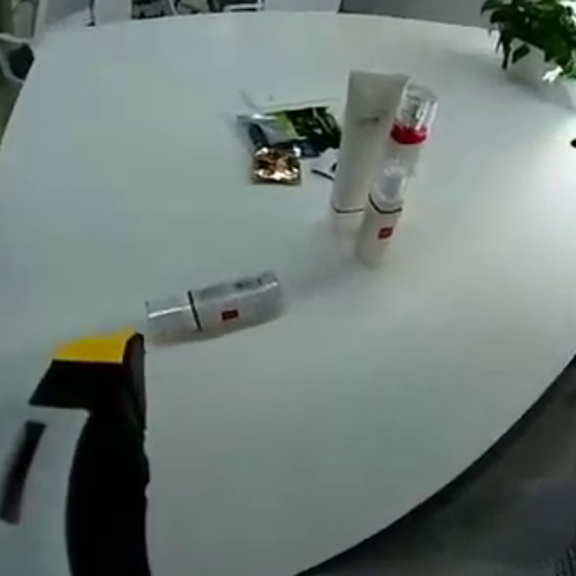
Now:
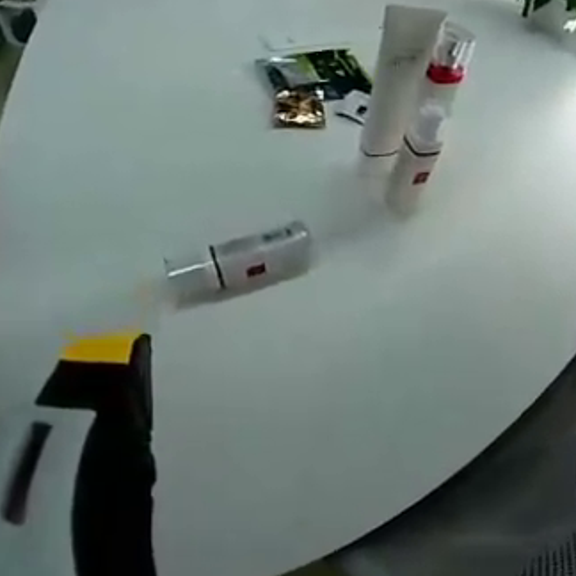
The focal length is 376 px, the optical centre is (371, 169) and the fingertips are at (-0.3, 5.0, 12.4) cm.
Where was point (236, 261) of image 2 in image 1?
[211, 306]
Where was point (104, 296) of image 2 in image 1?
[90, 330]
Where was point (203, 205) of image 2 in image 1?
[183, 253]
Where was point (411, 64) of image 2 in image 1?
[376, 126]
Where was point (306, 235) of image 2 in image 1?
[277, 285]
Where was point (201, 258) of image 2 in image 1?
[180, 302]
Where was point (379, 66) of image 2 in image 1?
[346, 128]
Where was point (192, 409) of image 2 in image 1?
[178, 439]
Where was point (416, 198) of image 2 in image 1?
[383, 251]
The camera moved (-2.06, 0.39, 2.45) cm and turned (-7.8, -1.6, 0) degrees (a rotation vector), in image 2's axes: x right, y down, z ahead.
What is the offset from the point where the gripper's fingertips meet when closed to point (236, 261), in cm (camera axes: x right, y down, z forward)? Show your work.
Match in image 1: (211, 306)
Lens distortion: too large to triangulate
Estimated depth ≈ 27.0 cm
Right of the camera ≈ -10.4 cm
Down from the camera ≈ 7.1 cm
Offset = (right, down, depth) - fingertips = (-10.4, 7.1, 27.0) - (-0.3, 5.0, 12.4) = (-10.1, 2.1, 14.6) cm
Would closing now pinch that exact spot? no
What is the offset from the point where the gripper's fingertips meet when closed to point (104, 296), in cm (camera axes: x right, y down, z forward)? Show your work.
Match in image 1: (90, 330)
Lens distortion: too large to triangulate
Estimated depth ≈ 23.9 cm
Right of the camera ≈ -22.0 cm
Down from the camera ≈ 10.4 cm
Offset = (right, down, depth) - fingertips = (-22.0, 10.4, 23.9) - (-0.3, 5.0, 12.4) = (-21.7, 5.4, 11.5) cm
Would closing now pinch that exact spot? no
